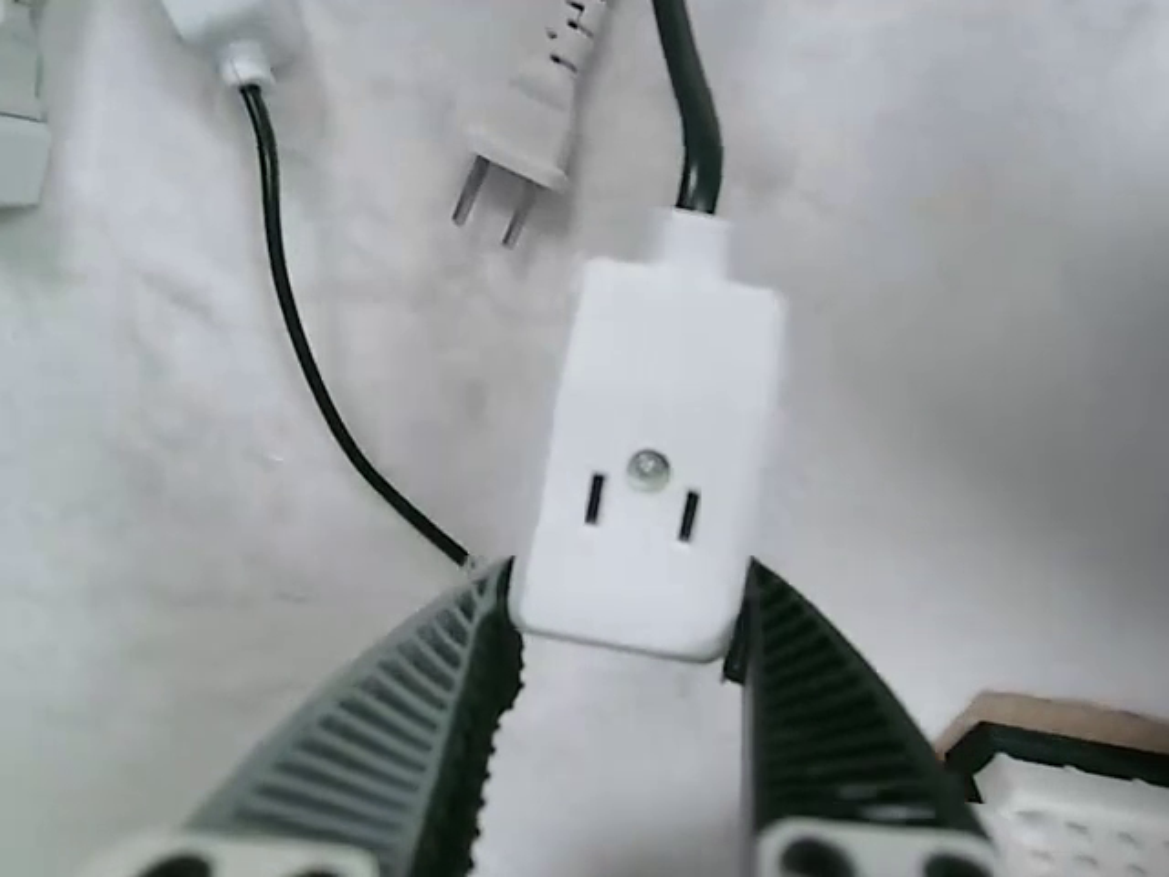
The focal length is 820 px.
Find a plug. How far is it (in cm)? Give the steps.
Location: (667, 401)
Edges: (615, 647), (706, 216)
Apparent size = √((706 - 615)² + (647 - 216)²) = 441 px
Real size ≈ 5.7 cm
Distance from the camera = focal length × real size / apparent size = 820 × 5.7 / 441 = 10.6 cm
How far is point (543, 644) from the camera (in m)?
0.213
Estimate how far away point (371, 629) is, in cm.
21.9
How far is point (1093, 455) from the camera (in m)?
0.182
